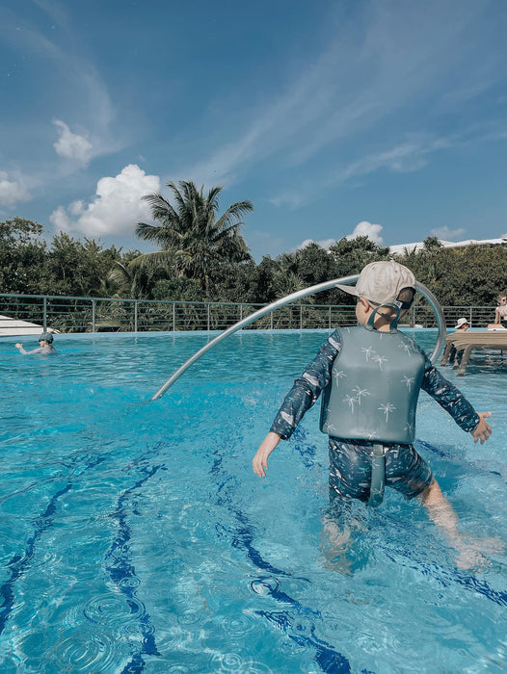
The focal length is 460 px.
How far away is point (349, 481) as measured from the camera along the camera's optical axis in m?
2.07

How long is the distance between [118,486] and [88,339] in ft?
41.0

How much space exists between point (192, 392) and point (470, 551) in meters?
4.85

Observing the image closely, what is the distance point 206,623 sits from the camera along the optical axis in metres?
1.71

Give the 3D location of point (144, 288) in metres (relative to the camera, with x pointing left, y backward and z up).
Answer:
(5.30, -22.27, 2.36)

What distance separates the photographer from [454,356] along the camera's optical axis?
9.54 metres

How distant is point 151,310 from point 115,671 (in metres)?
18.4

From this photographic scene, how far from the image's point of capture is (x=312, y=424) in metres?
5.11

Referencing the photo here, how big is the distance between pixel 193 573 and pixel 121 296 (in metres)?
21.4

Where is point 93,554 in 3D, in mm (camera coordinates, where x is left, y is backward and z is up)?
(768, -2199, -1040)

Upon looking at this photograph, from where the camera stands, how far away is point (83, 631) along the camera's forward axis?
5.44 feet

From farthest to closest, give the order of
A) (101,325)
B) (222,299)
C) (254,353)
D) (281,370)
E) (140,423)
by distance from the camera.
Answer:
(222,299) > (101,325) > (254,353) > (281,370) > (140,423)

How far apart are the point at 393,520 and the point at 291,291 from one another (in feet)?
70.4

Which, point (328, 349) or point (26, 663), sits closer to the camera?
point (26, 663)

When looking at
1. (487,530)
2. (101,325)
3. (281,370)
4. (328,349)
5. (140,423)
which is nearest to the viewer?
(328,349)

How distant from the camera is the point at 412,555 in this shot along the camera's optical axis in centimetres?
212

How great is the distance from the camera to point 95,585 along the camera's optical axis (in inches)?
76.2

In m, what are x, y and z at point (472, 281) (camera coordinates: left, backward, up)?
(-13.96, -29.27, 3.53)

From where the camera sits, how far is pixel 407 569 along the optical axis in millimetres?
2023

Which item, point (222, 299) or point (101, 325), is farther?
point (222, 299)

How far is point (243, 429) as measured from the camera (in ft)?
15.8

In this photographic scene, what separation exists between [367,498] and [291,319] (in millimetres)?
19589

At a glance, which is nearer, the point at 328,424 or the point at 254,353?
the point at 328,424
